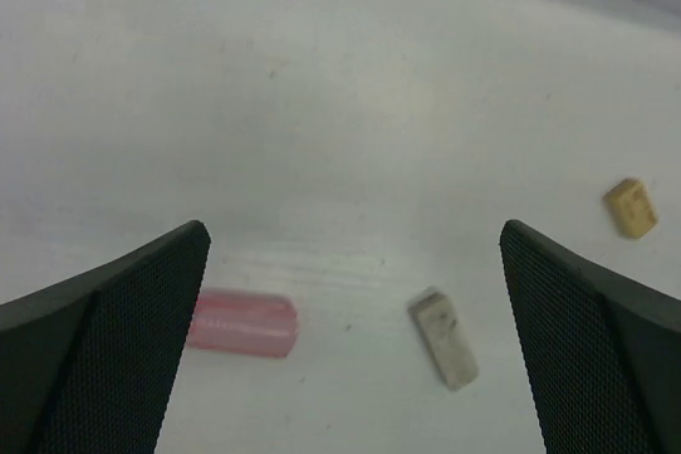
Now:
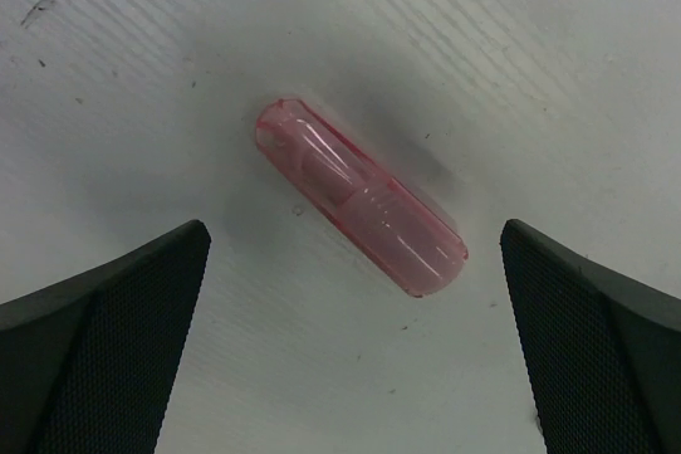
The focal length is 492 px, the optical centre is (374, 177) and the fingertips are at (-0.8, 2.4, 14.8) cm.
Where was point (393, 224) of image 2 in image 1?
[232, 322]
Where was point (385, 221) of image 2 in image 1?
[225, 325]
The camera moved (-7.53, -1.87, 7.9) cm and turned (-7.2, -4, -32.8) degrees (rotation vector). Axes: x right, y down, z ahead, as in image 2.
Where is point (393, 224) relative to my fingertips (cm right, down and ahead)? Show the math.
Match in image 1: (232, 322)
Lens distortion: small
Corrected for the turn = (232, 322) rotated by (7.2, 4, 32.8) degrees = (232, 172)
Shift in x = 232 - 393 = -161 px
Pixels from centre = 232 - 374 = -142 px
Depth = (focal length · move right - pixels from centre · move ahead) / shift = (492 · (-7.53) - (-142) · 7.9) / (-161) = (-3704.76 - (-1121.8)) / (-161) = -2582.96 / (-161) = 16.0 cm
Right of the camera = (x - centre x) · depth / focal length = (393 - 374) · 16.0 / 492 = 0.6 cm
Down from the camera = (y - centre y) · depth / focal length = (224 - 177) · 16.0 / 492 = 1.5 cm
From the fingertips = (right, down, depth) - fingertips = (0.6, 1.5, 16.0) - (-0.8, 2.4, 14.8) = (1.4, -0.9, 1.2) cm
Would the fingertips close on that exact spot? maybe
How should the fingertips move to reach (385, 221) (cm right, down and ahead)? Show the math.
Match in image 1: (225, 325)
Lens distortion: small
Corrected for the turn = (225, 325) rotated by (7.2, 4, 32.8) degrees = (225, 171)
Shift in x = 225 - 385 = -160 px
Pixels from centre = 225 - 374 = -149 px
Depth = (focal length · move right - pixels from centre · move ahead) / shift = (492 · (-7.53) - (-149) · 7.9) / (-160) = (-3704.76 - (-1177.1)) / (-160) = -2527.66 / (-160) = 15.8 cm
Right of the camera = (x - centre x) · depth / focal length = (385 - 374) · 15.8 / 492 = 0.4 cm
Down from the camera = (y - centre y) · depth / focal length = (221 - 177) · 15.8 / 492 = 1.4 cm
From the fingertips = (right, down, depth) - fingertips = (0.4, 1.4, 15.8) - (-0.8, 2.4, 14.8) = (1.2, -1.0, 1.0) cm
Would the fingertips close on that exact spot? maybe
